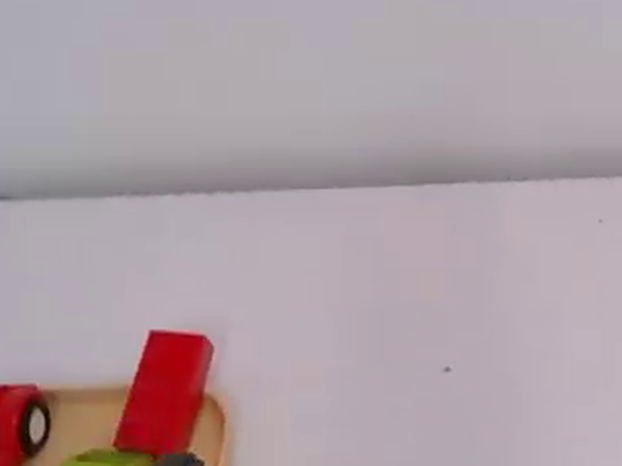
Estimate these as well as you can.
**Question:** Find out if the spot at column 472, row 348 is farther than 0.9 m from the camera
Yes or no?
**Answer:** no

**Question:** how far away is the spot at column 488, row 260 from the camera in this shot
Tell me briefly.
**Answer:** It's about 0.495 m away.

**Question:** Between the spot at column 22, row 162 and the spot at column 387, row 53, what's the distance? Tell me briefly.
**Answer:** Around 0.288 m.

